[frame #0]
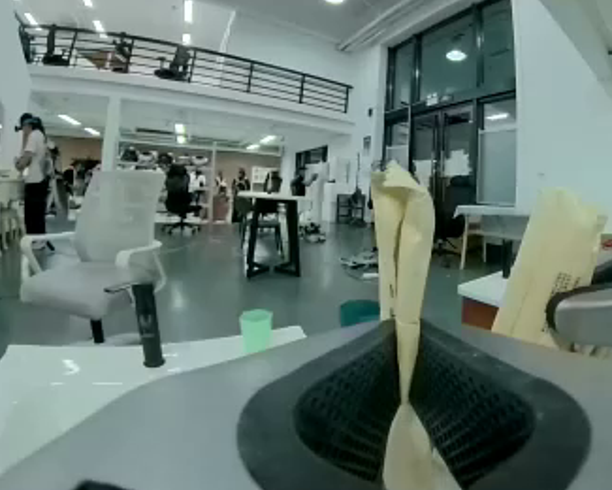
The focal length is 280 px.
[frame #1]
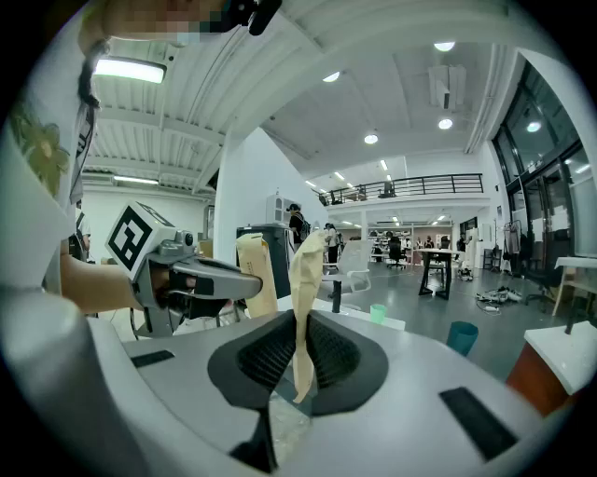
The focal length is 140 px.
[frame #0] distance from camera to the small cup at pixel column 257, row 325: 0.68 m
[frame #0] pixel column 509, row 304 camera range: 0.14 m
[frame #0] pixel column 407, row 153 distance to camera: 5.72 m
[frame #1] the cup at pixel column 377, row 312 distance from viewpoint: 0.55 m
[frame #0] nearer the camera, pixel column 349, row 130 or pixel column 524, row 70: Pixel column 524, row 70
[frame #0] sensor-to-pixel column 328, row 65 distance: 6.29 m
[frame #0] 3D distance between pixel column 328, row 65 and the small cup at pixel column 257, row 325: 7.28 m
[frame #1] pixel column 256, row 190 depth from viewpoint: 2.82 m
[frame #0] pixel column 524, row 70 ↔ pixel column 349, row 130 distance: 4.51 m
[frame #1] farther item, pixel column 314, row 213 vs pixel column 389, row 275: Pixel column 314, row 213
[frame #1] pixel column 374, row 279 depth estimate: 3.30 m
